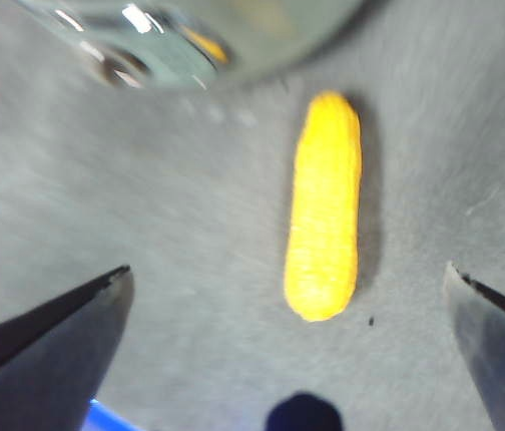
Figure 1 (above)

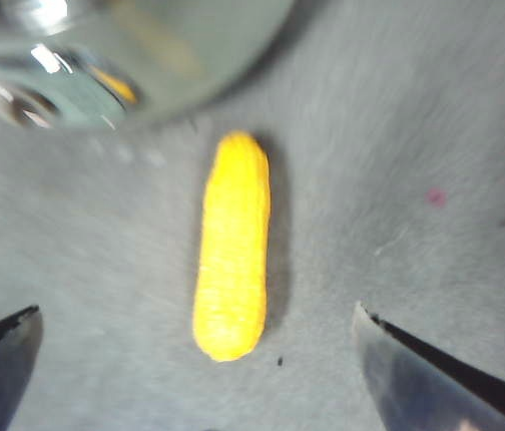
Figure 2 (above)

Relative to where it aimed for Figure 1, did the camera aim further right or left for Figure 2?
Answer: Right.
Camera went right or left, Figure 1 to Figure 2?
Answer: Right.
